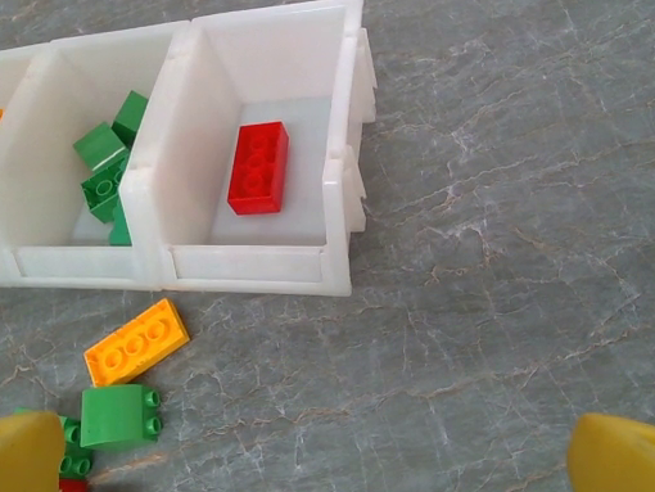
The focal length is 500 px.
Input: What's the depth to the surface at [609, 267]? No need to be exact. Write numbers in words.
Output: Two hundred seventy-eight millimetres
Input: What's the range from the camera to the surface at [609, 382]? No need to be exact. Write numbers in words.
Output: Two hundred fifty-one millimetres
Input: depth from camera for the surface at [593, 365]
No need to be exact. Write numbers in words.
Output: Two hundred fifty-seven millimetres
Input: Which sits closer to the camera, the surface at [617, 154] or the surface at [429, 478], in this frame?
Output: The surface at [429, 478]
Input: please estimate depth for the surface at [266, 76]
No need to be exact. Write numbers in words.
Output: Three hundred sixty-nine millimetres
